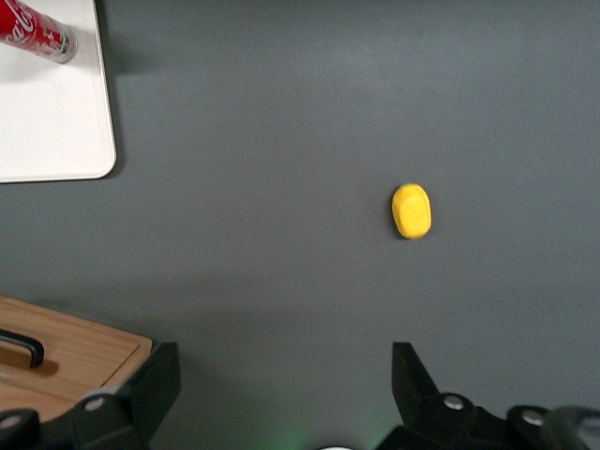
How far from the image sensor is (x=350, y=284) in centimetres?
56.7

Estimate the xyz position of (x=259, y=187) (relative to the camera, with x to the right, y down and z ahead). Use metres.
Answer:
(-0.067, -0.056, 0.536)

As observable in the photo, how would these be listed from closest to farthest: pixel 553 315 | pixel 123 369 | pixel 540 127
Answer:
pixel 123 369 < pixel 540 127 < pixel 553 315

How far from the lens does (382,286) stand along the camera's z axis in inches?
22.37

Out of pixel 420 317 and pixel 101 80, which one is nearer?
pixel 101 80

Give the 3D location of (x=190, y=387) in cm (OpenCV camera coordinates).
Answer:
(-18.8, 26.9, 59.6)

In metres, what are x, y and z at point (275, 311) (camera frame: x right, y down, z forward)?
(-0.046, 0.137, 0.573)

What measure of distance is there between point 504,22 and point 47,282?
779 millimetres

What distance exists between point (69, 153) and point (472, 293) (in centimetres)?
64.8

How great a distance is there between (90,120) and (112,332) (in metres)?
0.321

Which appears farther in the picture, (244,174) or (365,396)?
(365,396)

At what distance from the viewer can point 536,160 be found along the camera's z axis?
53.4cm

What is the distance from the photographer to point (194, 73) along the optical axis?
19.89 inches

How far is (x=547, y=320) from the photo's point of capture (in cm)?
58.6

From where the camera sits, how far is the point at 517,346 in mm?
594

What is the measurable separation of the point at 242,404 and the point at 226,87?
0.505 meters

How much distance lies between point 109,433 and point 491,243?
0.584 metres

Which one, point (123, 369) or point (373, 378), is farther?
point (373, 378)

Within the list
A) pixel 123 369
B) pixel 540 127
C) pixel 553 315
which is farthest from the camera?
pixel 553 315

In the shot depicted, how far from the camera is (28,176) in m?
0.527

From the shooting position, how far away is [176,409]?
0.603m

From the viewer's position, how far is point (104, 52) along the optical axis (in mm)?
499

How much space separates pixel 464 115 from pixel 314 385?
48.4 centimetres
